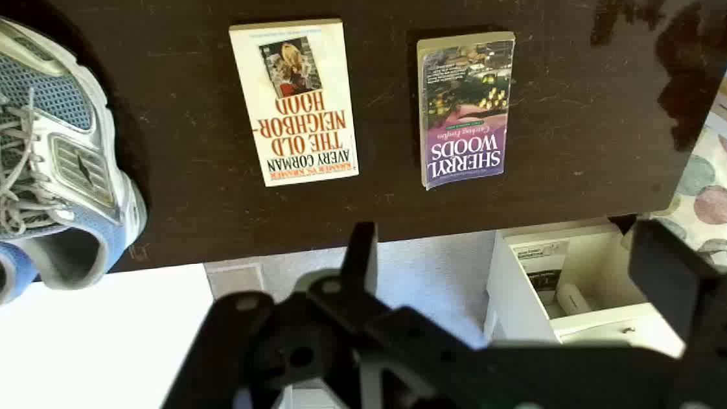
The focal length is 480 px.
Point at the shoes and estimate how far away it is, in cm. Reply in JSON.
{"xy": [74, 159], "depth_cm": 44.4}
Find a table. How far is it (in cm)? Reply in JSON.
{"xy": [583, 137], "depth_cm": 61.9}
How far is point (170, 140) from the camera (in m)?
0.51
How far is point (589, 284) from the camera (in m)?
1.68
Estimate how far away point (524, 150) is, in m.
0.61
